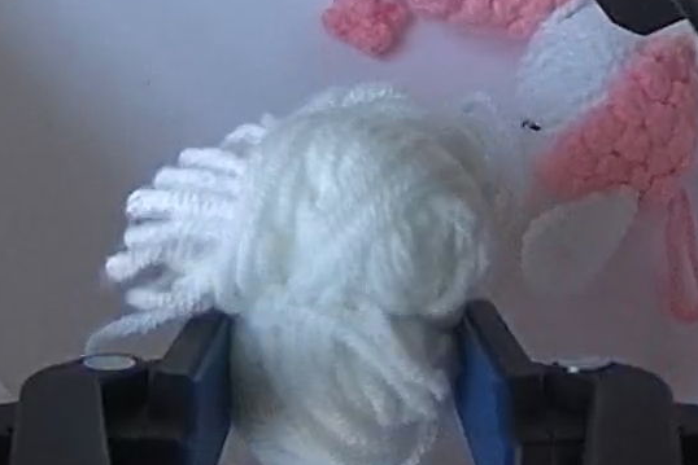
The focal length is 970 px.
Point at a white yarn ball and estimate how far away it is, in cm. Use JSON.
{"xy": [345, 226], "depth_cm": 12.3}
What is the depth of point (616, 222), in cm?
25.2
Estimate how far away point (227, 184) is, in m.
0.13
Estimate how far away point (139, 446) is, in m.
0.10
